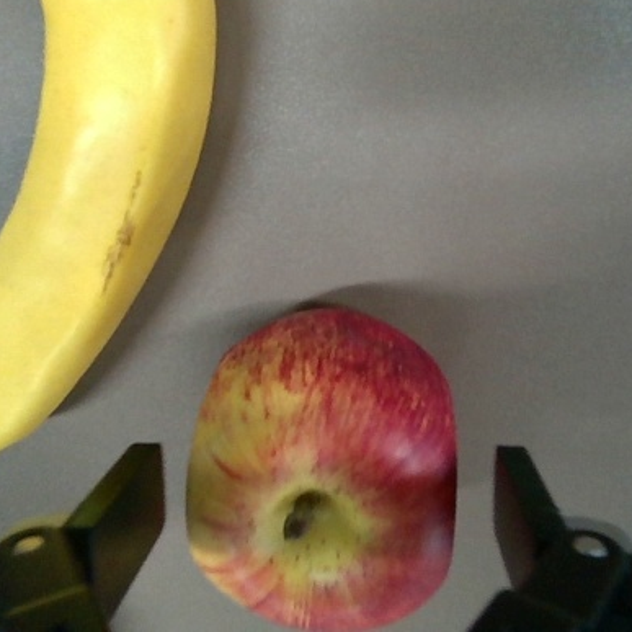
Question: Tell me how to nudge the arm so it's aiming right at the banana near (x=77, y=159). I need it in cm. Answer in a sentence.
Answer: The horizontal and vertical correction to target the banana near (x=77, y=159) is 5.6 centimetres left and 8.4 centimetres up.

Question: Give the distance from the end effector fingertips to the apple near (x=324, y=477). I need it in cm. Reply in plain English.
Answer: Straight-line range from the fingertips to the apple near (x=324, y=477): 3.6 centimetres.

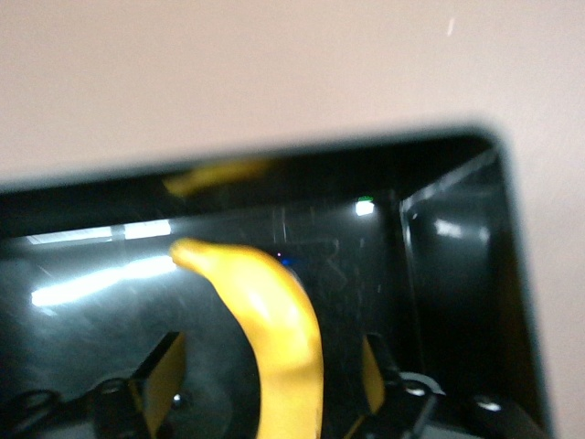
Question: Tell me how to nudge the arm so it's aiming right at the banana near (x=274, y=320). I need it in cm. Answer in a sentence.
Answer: The horizontal and vertical correction to target the banana near (x=274, y=320) is 0.1 centimetres right and 1.7 centimetres up.

